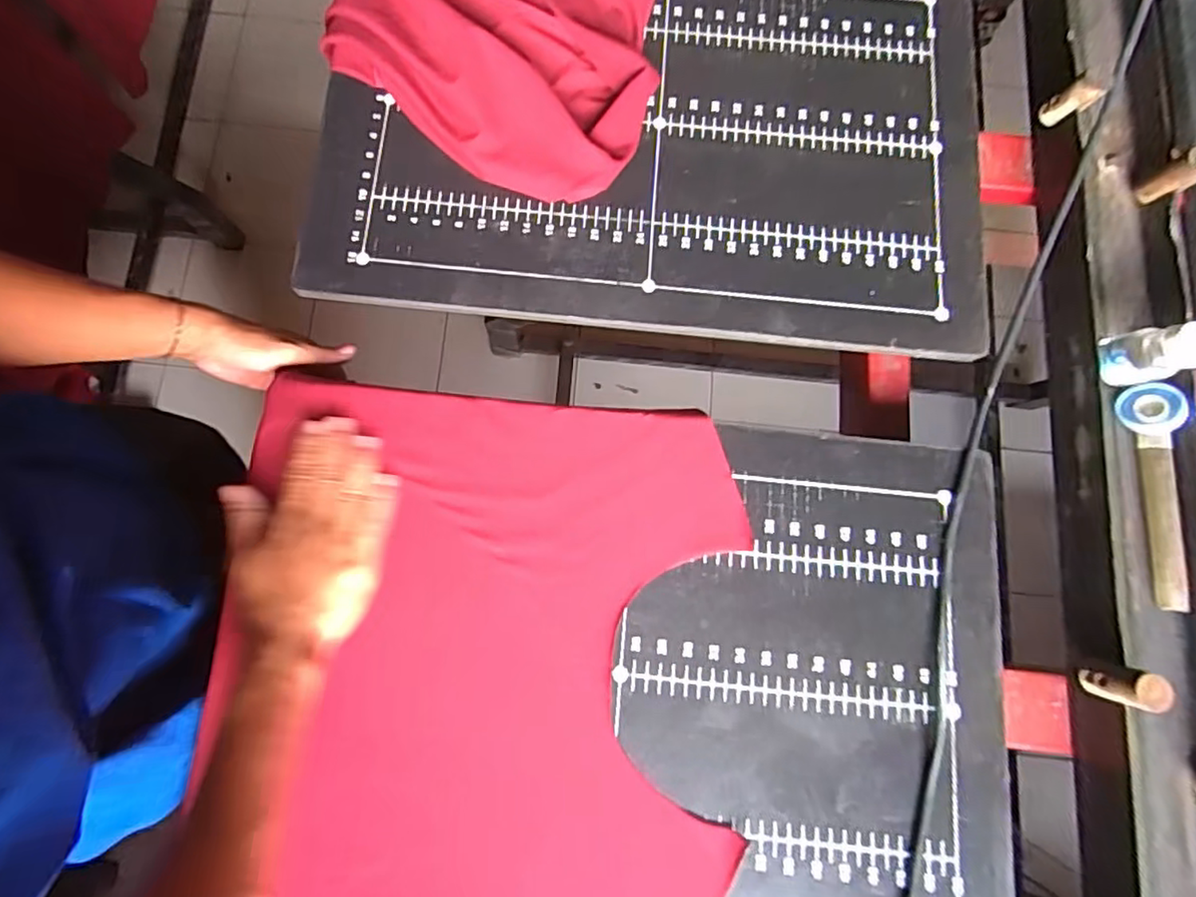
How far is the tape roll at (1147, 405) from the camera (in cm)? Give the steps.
Opposite edges: (1113, 409), (1191, 409)
Actual size ≈ 6.2 cm
Size in pixels = 1191 - 1113 = 78 px
Focal length ≈ 620 px
Distance = focal length × actual size / size in pixels = 620 × 6.2 / 78 = 49.3 cm
